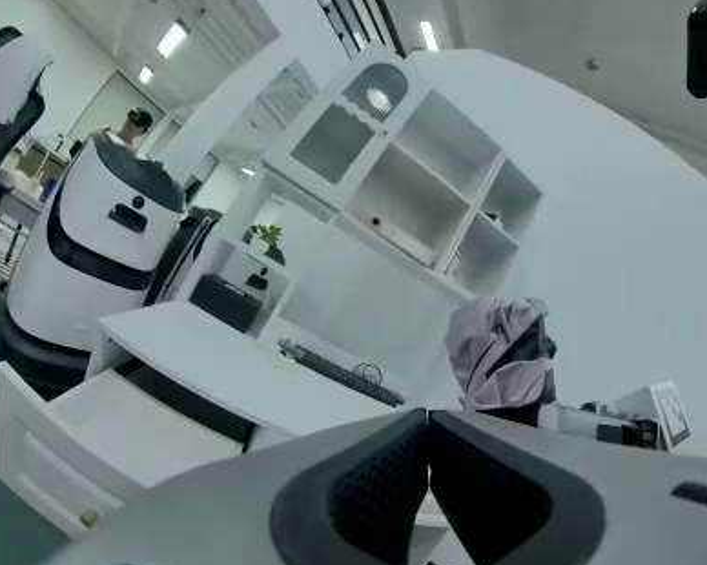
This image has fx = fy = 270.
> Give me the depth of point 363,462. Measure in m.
0.070 meters
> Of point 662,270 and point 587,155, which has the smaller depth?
Point 662,270
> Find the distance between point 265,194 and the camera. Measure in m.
0.974 meters
